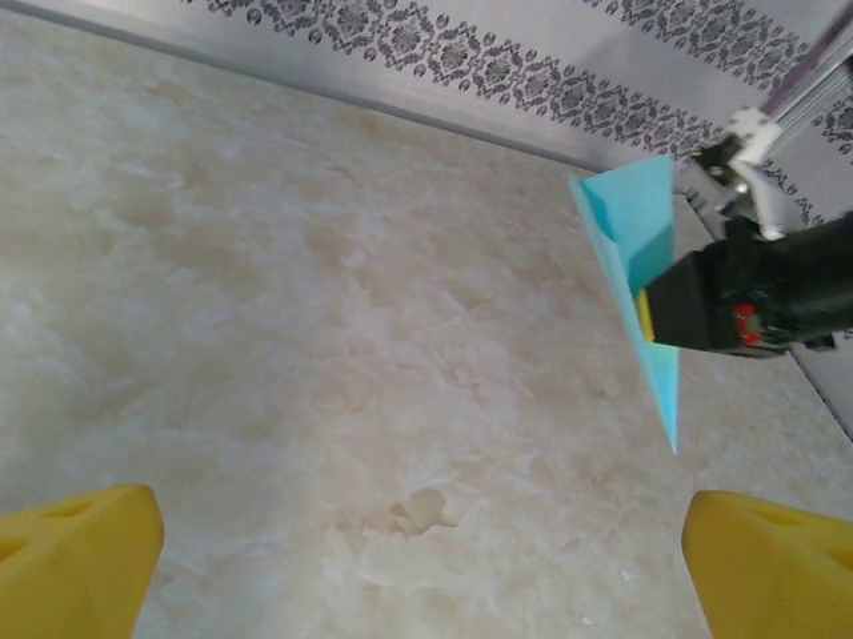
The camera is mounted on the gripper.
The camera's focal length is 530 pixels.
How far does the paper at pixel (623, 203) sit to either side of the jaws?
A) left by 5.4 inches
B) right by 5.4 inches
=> B) right by 5.4 inches
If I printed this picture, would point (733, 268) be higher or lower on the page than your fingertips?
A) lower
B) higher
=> B) higher
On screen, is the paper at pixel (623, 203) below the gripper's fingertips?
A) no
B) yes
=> A) no
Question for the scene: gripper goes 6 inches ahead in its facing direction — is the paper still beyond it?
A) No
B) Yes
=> B) Yes
